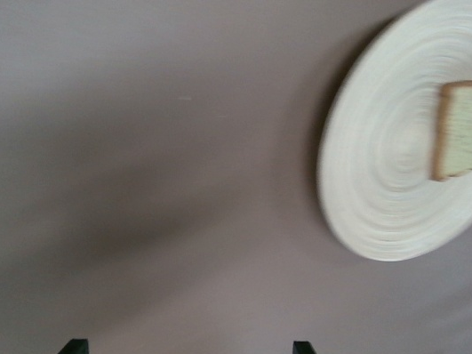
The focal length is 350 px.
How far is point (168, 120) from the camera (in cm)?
31.7
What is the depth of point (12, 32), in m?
0.255
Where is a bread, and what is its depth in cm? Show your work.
Location: (465, 144)
Endpoints: (464, 81), (464, 172)
Size in pixels = 172 - 81 = 91 px
Real size ≈ 11.2 cm
Distance from the camera = focal length · real size / size in pixels = 350 · 11.2 / 91 = 43.1 cm
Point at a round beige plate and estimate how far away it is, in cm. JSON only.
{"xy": [386, 211], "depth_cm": 43.1}
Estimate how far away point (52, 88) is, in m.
0.278
